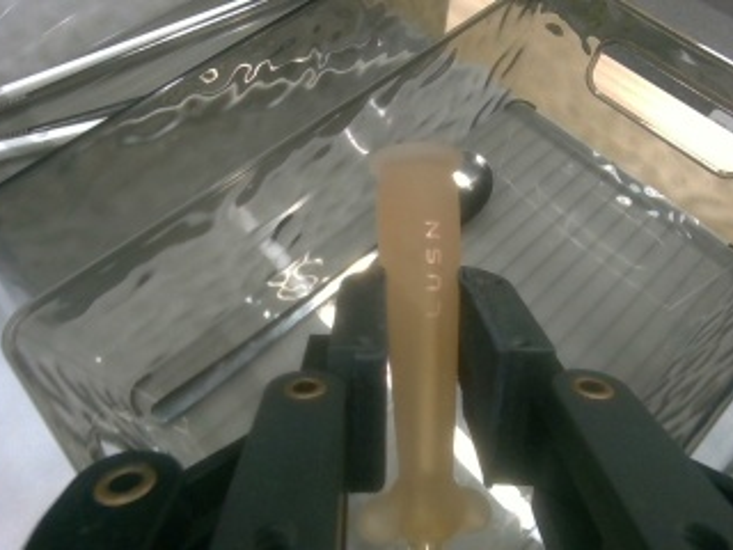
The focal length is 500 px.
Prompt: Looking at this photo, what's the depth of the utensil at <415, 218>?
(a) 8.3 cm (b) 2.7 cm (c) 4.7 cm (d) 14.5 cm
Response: a

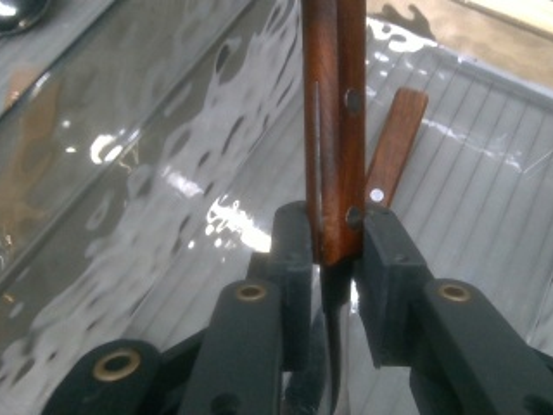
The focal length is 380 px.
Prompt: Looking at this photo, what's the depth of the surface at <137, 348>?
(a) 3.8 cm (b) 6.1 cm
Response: b

